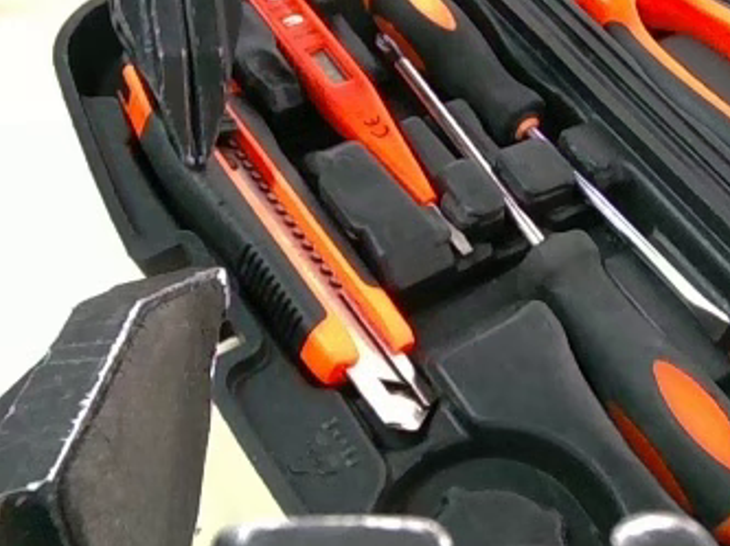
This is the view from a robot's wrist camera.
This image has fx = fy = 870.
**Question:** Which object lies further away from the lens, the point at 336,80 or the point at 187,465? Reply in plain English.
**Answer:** The point at 336,80 is farther.

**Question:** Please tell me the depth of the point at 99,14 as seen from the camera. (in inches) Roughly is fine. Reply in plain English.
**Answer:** Maybe 11 inches.

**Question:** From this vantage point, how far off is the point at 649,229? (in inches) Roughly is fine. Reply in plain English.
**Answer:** Somewhere near 10 inches.

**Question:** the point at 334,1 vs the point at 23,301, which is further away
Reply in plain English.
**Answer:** The point at 334,1 sits farther back.

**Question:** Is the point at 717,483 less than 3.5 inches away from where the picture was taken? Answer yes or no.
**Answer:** No.

